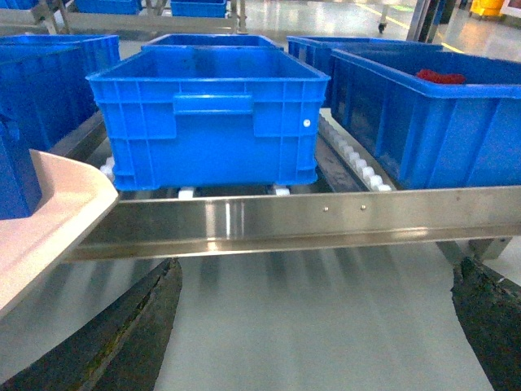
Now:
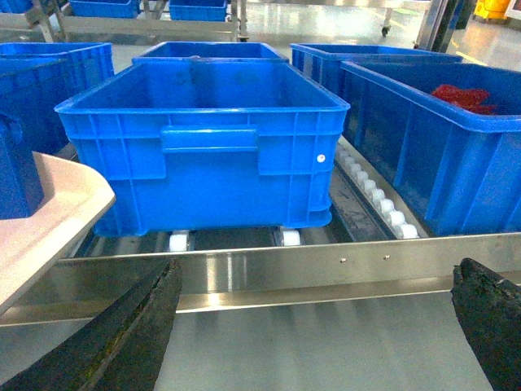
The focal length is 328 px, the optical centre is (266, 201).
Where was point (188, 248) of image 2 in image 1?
[194, 200]
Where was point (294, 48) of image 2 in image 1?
[290, 40]
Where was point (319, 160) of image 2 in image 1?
[305, 124]
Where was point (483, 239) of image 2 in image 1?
[445, 192]
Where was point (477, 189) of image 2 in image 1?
[439, 149]
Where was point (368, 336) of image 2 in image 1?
[355, 298]
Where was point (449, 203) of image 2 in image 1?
[417, 162]
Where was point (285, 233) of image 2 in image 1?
[277, 190]
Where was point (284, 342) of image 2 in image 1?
[279, 302]
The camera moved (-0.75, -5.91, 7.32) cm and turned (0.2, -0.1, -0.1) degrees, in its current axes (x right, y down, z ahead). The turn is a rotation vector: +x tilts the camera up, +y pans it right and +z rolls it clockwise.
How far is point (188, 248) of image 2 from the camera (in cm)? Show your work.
In image 1: (194, 200)
Lens distortion: small
Corrected for the turn = (194, 200) rotated by (-0.2, 0.1, 0.1) degrees = (195, 201)
Parallax in y = 201 − 248 = -47 px
Pixels from centre = 201 − 201 = 0 px
Depth = (focal length × move down − pixels from centre × move ahead) / parallax = (328 × (-5.91) − 0 × 7.32) / (-47) = (-1938.48 − 0) / (-47) = -1938.48 / (-47) = 41.2 cm
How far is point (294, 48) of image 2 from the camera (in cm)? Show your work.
In image 1: (290, 40)
Lens distortion: small
Corrected for the turn = (290, 40) rotated by (-0.2, 0.1, 0.1) degrees = (291, 41)
Parallax in y = 41 − 48 = -7 px, too small to triangulate
Depth ≈ 100.9 cm
